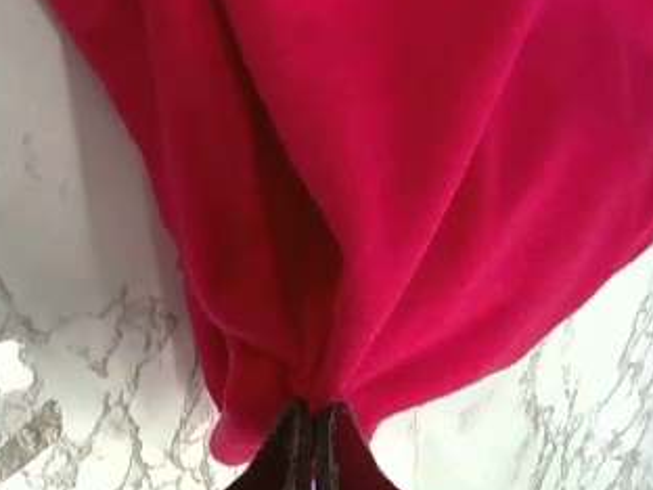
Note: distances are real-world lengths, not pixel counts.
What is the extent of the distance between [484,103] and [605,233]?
0.092m

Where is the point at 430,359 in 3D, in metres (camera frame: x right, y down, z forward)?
(0.026, 0.029, 0.204)

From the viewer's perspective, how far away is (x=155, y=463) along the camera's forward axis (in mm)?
178

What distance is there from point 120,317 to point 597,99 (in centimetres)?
14.4

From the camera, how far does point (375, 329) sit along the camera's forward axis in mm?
156

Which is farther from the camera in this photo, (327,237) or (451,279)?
(451,279)

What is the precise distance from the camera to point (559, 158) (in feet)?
0.710

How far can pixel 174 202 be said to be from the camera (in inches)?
5.87

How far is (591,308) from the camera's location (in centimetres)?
30.2

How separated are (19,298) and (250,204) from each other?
44mm

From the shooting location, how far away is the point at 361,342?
153 millimetres

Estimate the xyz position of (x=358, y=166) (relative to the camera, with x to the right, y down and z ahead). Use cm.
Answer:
(0.6, -1.5, 15.7)

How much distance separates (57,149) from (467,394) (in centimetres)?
16.5

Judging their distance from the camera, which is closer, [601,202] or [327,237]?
[327,237]

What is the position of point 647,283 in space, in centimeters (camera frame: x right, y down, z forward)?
(13.0, 1.6, 33.1)

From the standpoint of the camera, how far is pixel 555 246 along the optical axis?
0.227 metres

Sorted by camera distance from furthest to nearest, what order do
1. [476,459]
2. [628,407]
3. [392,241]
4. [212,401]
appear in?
[628,407], [476,459], [212,401], [392,241]

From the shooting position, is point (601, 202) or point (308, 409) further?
point (601, 202)

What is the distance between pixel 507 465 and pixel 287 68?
20.2 centimetres

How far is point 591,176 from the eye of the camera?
23.1 centimetres

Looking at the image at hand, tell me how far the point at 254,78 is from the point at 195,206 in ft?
0.081

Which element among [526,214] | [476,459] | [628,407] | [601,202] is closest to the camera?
[526,214]

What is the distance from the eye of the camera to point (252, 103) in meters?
0.150
